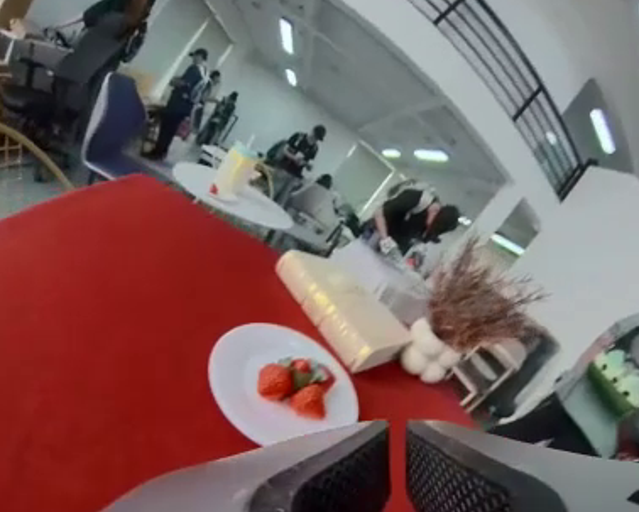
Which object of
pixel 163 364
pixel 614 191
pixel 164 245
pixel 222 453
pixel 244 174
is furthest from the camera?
pixel 614 191

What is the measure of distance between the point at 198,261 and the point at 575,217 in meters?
4.245

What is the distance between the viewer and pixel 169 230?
14.23 inches

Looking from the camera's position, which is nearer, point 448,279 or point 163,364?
point 163,364

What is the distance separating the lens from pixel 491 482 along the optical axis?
42 mm

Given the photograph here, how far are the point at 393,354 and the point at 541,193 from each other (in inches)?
152.33

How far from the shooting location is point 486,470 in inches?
1.83

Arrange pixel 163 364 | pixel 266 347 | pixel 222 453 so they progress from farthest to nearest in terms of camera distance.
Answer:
pixel 266 347 → pixel 163 364 → pixel 222 453

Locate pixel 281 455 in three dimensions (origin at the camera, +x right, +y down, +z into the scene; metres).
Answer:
(-0.015, 0.061, 0.068)

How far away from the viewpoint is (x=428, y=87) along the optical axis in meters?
2.441

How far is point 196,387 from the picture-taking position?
18.9cm

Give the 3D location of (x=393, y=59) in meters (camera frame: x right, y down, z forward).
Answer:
(0.667, -2.186, 2.455)

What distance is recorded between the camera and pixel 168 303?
24.9 centimetres

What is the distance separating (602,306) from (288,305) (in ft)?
10.904

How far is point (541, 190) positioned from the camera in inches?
105.47

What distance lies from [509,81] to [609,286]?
107.45 inches

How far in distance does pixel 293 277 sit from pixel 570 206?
14.079 ft

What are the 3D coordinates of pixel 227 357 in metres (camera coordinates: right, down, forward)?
(-0.086, 0.088, 0.222)

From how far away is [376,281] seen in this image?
130.1 cm

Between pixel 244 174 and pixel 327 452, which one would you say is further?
pixel 244 174

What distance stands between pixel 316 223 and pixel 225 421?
2056mm

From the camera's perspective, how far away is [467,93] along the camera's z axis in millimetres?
2278

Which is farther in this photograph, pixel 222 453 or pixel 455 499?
pixel 222 453
